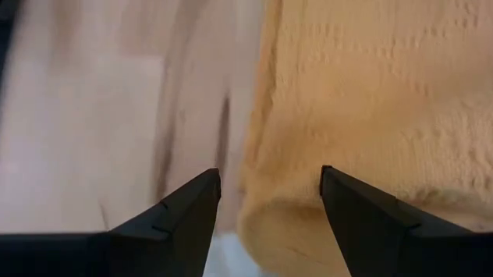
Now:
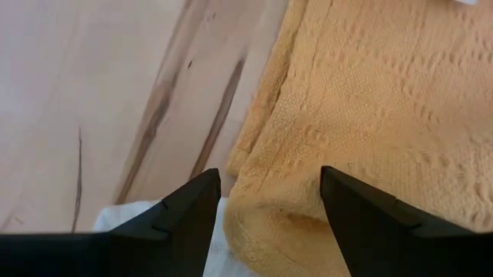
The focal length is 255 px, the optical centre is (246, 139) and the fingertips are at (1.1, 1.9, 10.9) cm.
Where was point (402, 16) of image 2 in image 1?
[374, 6]
